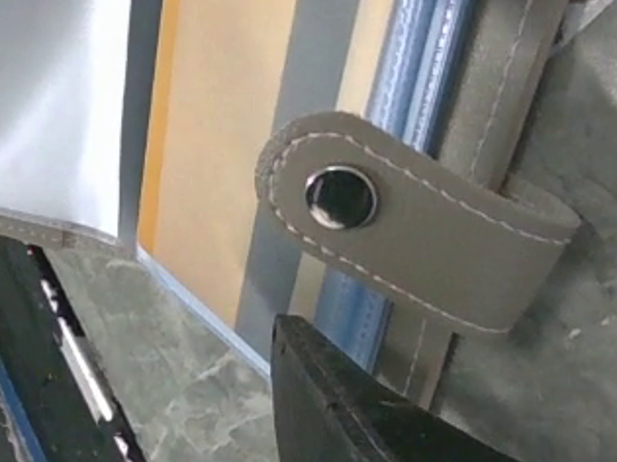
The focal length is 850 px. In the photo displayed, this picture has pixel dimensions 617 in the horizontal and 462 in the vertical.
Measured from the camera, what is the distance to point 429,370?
0.153 metres

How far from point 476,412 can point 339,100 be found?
0.057m

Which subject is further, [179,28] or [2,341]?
[2,341]

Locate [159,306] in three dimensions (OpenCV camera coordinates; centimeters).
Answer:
(-3.8, 1.9, 21.4)

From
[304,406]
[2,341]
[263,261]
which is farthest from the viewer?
[2,341]

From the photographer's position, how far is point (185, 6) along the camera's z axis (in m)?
0.159

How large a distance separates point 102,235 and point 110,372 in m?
0.063

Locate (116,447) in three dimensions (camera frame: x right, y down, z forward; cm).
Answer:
(-5.8, 6.5, 24.9)

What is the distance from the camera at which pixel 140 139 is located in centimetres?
17.9

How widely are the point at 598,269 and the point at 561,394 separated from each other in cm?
2.2

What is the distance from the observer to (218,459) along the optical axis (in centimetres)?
21.0

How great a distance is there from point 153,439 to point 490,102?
147mm

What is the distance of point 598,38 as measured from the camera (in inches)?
4.72

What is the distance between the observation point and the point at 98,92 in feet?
0.585

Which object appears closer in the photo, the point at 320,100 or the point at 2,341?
the point at 320,100

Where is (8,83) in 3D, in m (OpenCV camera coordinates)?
(-0.067, -0.033, 0.181)

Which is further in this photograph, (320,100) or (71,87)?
(71,87)

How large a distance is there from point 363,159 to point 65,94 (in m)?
0.094

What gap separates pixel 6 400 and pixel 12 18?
0.167 metres

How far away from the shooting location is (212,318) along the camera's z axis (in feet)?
0.580

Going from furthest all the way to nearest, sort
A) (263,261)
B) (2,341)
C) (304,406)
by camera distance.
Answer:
(2,341), (263,261), (304,406)

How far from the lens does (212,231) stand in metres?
0.169

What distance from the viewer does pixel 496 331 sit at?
125mm
